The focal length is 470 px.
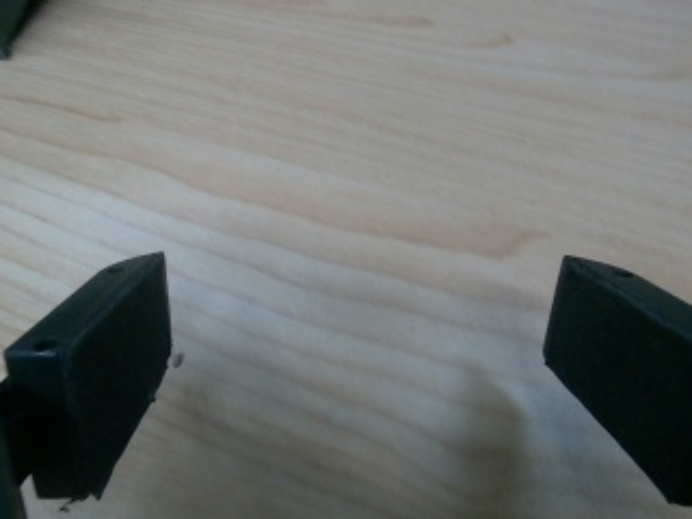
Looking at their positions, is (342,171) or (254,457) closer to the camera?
(254,457)

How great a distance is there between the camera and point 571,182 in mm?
151

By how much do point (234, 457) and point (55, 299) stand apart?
0.061 meters

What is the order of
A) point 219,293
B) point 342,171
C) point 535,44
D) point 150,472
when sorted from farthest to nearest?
point 535,44 > point 342,171 > point 219,293 > point 150,472

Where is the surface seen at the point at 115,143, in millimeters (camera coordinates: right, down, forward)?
(-73, -37, 143)

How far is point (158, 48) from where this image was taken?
0.561ft

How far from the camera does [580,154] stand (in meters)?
0.158

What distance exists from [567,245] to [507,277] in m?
0.023

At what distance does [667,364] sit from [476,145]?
0.331ft

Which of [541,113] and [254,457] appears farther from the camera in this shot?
[541,113]

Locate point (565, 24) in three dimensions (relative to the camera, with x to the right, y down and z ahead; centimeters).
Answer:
(9.0, -9.7, 20.1)

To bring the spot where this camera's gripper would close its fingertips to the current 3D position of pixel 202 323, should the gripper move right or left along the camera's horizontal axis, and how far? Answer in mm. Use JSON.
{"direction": "left", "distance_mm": 36}

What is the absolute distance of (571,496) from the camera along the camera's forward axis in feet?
0.332

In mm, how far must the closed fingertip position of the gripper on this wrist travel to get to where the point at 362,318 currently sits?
11

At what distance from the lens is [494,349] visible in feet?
0.387

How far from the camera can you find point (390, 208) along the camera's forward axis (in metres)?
0.139

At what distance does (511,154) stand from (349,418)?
0.329ft

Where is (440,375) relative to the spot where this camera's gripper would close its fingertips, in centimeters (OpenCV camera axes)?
(2.2, 2.1, 0.0)

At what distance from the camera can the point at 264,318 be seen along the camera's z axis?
0.380 feet

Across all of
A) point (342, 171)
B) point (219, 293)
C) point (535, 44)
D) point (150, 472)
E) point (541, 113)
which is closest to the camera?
point (150, 472)

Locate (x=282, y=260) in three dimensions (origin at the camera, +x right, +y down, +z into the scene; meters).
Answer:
(-0.017, 0.000, 0.126)

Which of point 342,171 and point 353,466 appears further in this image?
point 342,171

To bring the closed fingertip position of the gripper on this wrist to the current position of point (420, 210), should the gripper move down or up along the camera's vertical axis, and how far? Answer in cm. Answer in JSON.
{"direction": "up", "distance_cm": 2.1}

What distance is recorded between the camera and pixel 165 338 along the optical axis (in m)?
0.086

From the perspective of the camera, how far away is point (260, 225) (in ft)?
0.430

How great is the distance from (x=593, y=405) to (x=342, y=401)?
50mm
